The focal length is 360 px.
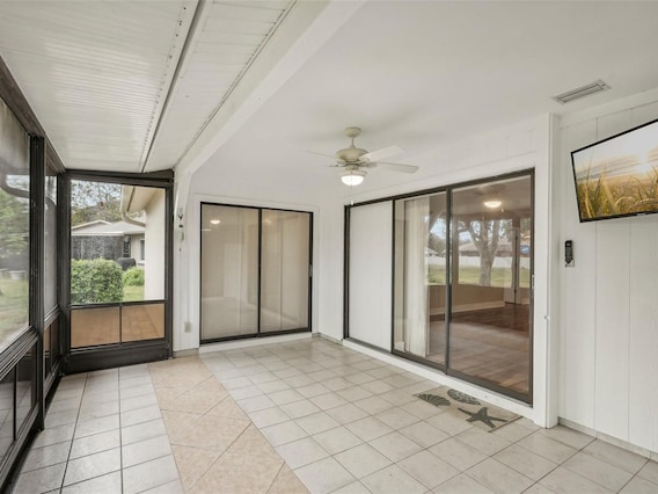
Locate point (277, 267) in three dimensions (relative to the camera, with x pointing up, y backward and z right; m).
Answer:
(-0.34, -6.07, -0.86)

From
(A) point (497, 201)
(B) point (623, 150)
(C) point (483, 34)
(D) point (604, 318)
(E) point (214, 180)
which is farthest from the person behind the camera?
(E) point (214, 180)

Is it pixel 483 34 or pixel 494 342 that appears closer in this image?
pixel 483 34

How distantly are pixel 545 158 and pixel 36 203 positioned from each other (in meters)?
4.28

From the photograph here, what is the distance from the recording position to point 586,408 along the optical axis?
9.62 ft

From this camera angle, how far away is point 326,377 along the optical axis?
4306 mm

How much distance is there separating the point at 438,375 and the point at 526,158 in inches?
98.5

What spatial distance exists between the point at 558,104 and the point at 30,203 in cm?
428

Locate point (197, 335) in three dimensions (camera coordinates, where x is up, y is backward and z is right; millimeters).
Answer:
(-1278, -5216, -1891)

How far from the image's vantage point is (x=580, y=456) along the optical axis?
2613 mm

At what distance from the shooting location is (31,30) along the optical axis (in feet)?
5.48

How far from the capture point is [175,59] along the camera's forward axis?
6.24 feet

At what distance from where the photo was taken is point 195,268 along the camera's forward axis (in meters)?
5.20

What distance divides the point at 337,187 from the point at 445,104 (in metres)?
3.03

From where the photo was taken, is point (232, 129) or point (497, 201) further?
point (497, 201)

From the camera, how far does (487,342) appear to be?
456 centimetres

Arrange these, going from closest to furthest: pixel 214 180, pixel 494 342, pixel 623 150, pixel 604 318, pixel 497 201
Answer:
pixel 623 150
pixel 604 318
pixel 497 201
pixel 494 342
pixel 214 180

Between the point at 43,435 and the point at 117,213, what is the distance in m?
2.68

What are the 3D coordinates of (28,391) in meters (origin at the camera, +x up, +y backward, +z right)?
(-1.10, -2.77, -2.28)

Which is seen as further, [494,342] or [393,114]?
[494,342]

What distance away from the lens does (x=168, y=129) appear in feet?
9.69

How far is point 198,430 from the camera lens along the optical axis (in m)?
2.99

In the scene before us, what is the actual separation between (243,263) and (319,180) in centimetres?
178
